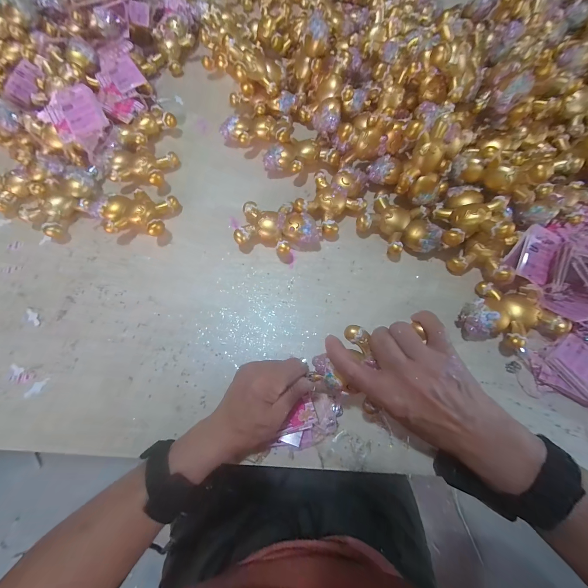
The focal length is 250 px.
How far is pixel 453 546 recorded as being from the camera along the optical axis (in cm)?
93.2

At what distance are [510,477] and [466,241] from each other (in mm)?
276

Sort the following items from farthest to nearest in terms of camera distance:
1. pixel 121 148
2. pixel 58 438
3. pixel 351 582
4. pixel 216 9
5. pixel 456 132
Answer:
pixel 216 9
pixel 121 148
pixel 456 132
pixel 58 438
pixel 351 582

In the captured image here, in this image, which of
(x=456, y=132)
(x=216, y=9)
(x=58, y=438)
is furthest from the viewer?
(x=216, y=9)

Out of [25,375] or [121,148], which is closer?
[25,375]

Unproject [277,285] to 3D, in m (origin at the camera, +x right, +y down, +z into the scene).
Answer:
(-0.023, -0.012, 0.347)

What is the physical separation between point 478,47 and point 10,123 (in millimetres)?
769

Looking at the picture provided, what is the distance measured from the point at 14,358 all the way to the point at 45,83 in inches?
17.79

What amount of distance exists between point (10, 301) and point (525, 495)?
0.60 metres

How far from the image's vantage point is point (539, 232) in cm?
31.9

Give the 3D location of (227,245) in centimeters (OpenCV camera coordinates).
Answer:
(-9.8, -7.1, 37.3)

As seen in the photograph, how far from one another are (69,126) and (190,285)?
30.5cm

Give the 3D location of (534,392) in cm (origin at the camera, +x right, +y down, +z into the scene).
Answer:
(28.3, 11.6, 29.9)

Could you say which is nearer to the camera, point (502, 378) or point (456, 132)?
point (502, 378)

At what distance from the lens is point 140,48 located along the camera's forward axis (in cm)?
50.9

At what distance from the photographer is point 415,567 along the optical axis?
327 millimetres

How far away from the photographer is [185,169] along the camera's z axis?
42.6 centimetres

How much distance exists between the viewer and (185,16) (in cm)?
50.2

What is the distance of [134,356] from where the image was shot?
0.32 meters

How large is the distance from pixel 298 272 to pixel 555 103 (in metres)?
0.45

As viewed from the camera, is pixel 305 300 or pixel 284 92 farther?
pixel 284 92

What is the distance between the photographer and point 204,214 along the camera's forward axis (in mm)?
388

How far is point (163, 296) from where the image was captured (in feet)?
1.14
